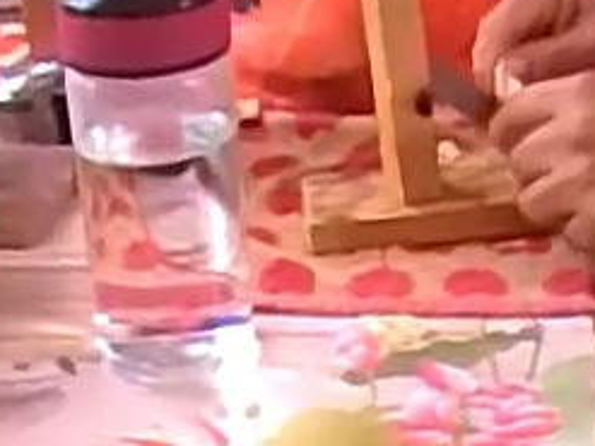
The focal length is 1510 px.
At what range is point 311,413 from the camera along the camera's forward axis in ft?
2.09

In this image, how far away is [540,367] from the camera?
26.04 inches

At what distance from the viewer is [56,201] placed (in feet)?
2.89

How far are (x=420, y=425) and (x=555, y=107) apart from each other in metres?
0.16

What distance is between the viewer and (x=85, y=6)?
2.004ft

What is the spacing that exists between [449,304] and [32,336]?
200mm

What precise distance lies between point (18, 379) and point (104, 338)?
4.4 centimetres

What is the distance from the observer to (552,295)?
27.95 inches

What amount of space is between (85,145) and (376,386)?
0.17m

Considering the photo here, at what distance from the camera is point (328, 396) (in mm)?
652

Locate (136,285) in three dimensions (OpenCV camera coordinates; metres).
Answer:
(-0.081, 0.032, 0.758)

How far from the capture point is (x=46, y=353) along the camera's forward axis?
0.71 metres

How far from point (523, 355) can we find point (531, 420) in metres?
0.06

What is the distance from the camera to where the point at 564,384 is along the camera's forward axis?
650mm

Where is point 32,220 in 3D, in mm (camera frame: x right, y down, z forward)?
(-150, -1, 854)

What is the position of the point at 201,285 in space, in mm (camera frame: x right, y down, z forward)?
(-47, 30, 733)

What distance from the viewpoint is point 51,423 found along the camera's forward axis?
659 millimetres
